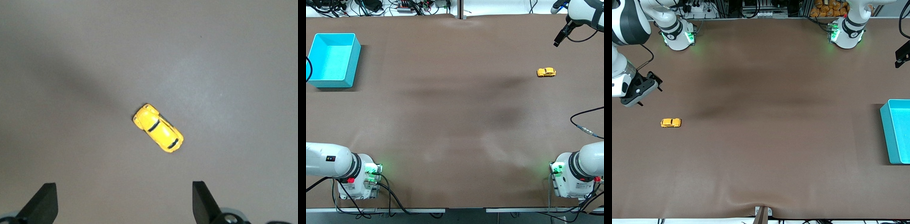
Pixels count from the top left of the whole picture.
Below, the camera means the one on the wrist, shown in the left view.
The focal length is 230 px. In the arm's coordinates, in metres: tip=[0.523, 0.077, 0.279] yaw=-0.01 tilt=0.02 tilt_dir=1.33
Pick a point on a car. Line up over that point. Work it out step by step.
Car: pixel (157, 129)
Where the gripper would land: (132, 118)
Offset right in the image ≈ 0.044 m
Offset up in the image ≈ -0.017 m
Image right, in the arm's axes = (cos(yaw), sin(yaw)) = (cos(-0.01), sin(-0.01)) = (1.000, -0.010)
Image up, in the arm's axes = (-sin(yaw), cos(yaw)) = (0.010, 1.000)
Move = offset right * image right + offset up * image up = 0.044 * (1.000, -0.010) + (-0.017) * (0.010, 1.000) = (0.044, -0.017) m
Target = tip + move = (0.523, 0.077) + (0.044, -0.017) = (0.567, 0.060) m
Distance to move = sqrt(0.044^2 + (-0.017)^2) = 0.047 m
Lined up before moving (within 0.02 m)? 0.047 >= 0.02, so no
